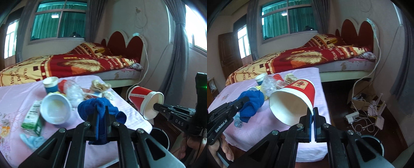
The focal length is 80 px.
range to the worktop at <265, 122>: 208 millimetres.
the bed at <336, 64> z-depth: 645 millimetres.
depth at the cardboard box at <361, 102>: 671 millimetres.
